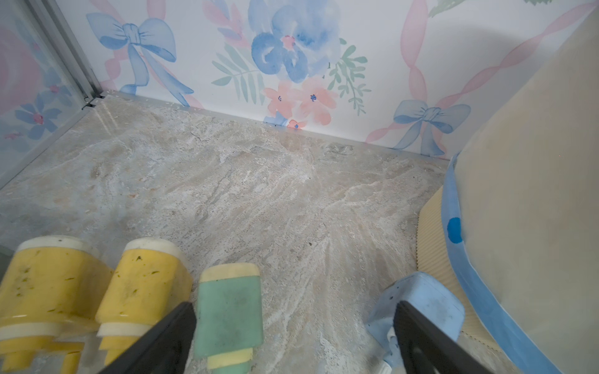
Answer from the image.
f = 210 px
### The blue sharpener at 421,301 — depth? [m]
0.197

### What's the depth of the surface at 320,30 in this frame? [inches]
13.2

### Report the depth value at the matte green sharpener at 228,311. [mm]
169

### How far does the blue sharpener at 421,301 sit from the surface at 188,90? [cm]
49.6

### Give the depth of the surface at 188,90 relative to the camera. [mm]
424

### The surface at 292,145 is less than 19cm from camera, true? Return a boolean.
false

